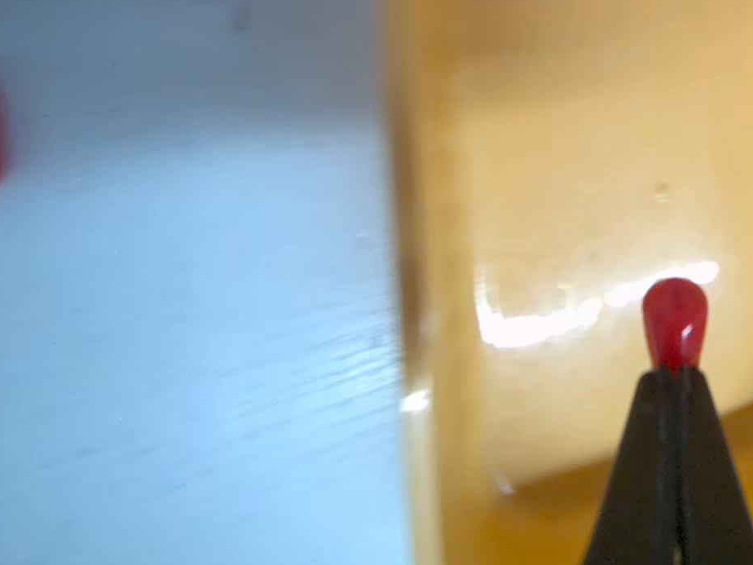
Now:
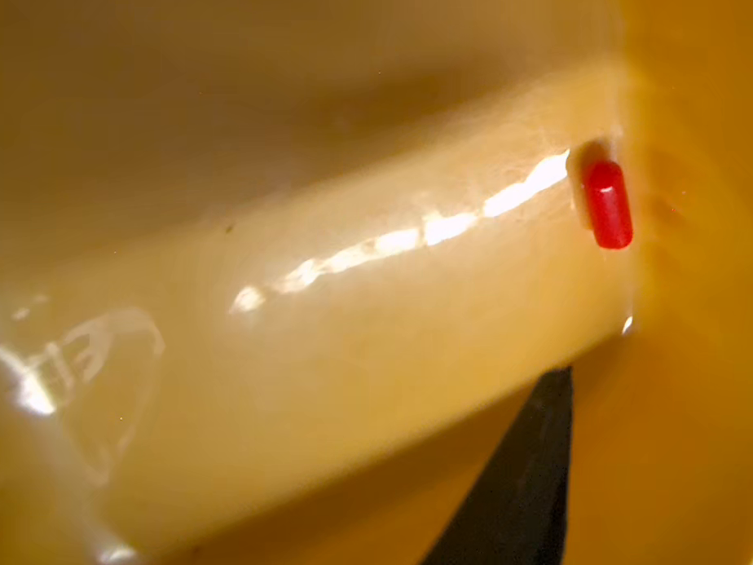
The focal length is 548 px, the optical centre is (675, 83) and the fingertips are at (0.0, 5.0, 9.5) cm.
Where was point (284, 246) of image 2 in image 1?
[614, 272]
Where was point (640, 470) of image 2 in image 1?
out of view
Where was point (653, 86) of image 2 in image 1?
out of view
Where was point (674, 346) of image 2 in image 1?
out of view
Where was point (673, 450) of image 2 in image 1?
out of view
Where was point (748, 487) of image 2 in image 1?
out of view
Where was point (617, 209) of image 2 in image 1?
out of view
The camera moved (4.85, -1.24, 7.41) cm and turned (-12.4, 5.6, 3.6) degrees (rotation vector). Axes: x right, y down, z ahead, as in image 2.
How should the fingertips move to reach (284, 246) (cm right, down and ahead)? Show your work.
In image 1: (614, 272)
Lens distortion: small
Corrected for the turn = (614, 272) rotated by (12.4, -5.6, -3.6) degrees = (571, 153)
Parallax in x = 571 - 284 = 287 px
Pixels from centre = 571 - 675 = -104 px
Depth = (focal length * move right - pixels from centre * move ahead) / parallax = (548 * 4.85 - (-104) * 7.41) / 287 = (2657.8 - (-770.64)) / 287 = 3428.44 / 287 = 11.9 cm
Right of the camera: about -8.5 cm
Down from the camera: about 3.4 cm
From the fingertips = (right, down, depth) - fingertips = (-8.5, 3.4, 11.9) - (0.0, 5.0, 9.5) = (-8.5, -1.6, 2.4) cm
Between the fingers? no
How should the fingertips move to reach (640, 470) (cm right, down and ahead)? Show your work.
In image 1: out of view, so can't triangulate
Depth: about 15.2 cm
Right of the camera: about -1.0 cm
Down from the camera: about 10.1 cm
From the fingertips = (right, down, depth) - fingertips = (-1.0, 10.1, 15.2) - (0.0, 5.0, 9.5) = (-1.0, 5.1, 5.7) cm
Between the fingers? no
